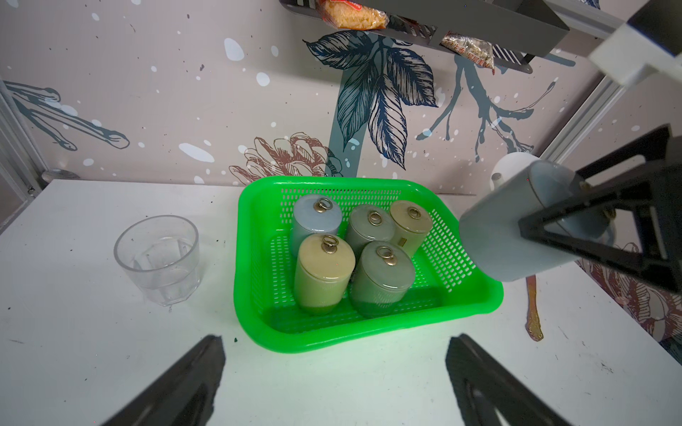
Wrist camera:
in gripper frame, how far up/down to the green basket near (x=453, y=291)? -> down: 21.6 cm
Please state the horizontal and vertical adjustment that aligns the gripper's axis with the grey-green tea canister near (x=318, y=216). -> left: 2.7 cm, then down: 8.5 cm
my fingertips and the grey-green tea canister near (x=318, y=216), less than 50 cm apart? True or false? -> true
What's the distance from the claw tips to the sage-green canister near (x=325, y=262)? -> ~21.0 cm
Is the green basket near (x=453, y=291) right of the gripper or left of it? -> right
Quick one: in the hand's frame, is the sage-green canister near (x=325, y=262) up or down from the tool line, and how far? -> down: 10.7 cm
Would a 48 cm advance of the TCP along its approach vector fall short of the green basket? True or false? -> false
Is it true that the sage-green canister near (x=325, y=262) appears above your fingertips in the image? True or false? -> true
